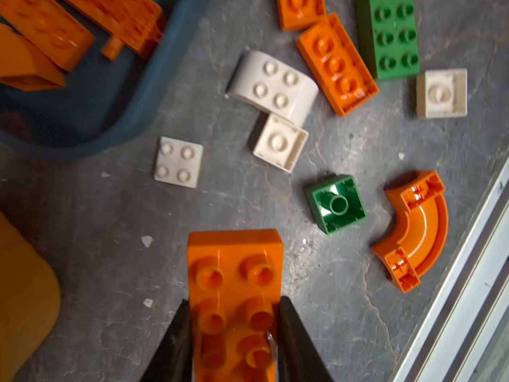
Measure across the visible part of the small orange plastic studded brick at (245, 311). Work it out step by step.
Real span ≈ 2.8 cm
Endpoints: (191, 311), (277, 311)
Apparent span = 277 - 191 = 86 px
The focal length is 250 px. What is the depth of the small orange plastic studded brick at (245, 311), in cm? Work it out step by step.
Distance = focal length * real span / apparent span = 250 * 2.8 / 86 = 8.1 cm
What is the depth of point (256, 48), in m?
0.19
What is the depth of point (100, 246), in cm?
19.9
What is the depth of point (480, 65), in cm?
19.6
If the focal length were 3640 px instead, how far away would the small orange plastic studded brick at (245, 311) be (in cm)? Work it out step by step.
Distance = focal length * real span / apparent span = 3640 * 2.8 / 86 = 118.5 cm
